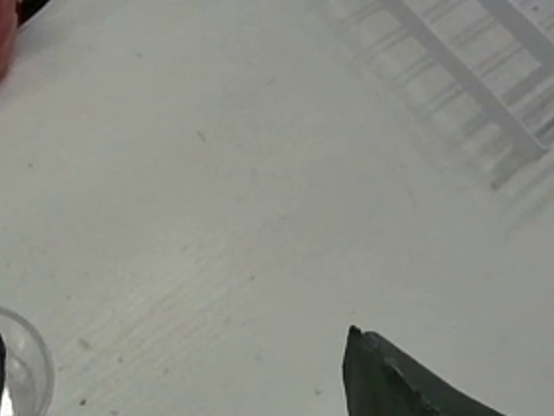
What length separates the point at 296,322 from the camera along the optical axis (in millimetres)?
422

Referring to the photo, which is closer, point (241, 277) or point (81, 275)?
point (81, 275)

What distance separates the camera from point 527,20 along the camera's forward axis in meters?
0.42

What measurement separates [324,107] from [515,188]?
0.445 ft

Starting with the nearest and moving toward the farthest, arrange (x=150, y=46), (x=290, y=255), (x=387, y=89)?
(x=290, y=255) → (x=150, y=46) → (x=387, y=89)

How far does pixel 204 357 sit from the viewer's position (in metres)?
0.40

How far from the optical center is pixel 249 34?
50.2 cm

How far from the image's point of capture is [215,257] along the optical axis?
0.42 metres

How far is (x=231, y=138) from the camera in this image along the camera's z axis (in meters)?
0.46

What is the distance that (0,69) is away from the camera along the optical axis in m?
0.42

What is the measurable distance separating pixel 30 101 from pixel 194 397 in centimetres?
19.1

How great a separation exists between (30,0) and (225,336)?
218 millimetres

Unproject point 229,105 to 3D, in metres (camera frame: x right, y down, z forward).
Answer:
(-0.030, -0.062, 0.472)

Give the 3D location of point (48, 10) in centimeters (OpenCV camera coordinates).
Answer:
(-14.0, -12.0, 46.4)

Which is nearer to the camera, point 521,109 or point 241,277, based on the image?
point 241,277

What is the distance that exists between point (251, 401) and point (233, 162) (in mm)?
141

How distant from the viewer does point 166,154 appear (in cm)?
44.4
